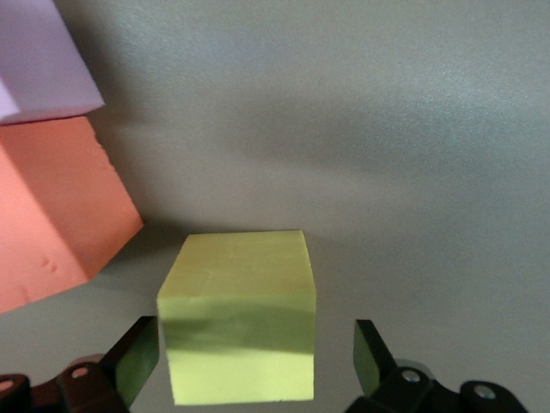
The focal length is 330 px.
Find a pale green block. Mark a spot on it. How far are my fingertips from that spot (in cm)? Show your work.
Where the fingertips would meet: pixel (256, 336), depth ≈ 16.4 cm
Pale green block: pixel (235, 301), depth ≈ 13.2 cm
Ahead = object depth − fingertip depth = 13.2 − 16.4 = -3.2 cm
Right of the fingertips ≈ -0.6 cm
Down from the fingertips ≈ -2.6 cm
Total distance = √(ahead² + right² + down²) = √((-3.2)² + (-0.6)² + (-2.6)²) = 4.2 cm
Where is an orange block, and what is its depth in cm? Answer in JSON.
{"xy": [70, 214], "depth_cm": 12.8}
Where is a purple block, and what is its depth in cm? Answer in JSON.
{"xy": [46, 82], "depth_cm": 12.3}
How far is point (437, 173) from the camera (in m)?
0.18
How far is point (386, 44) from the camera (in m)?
0.15
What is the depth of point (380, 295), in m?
0.20
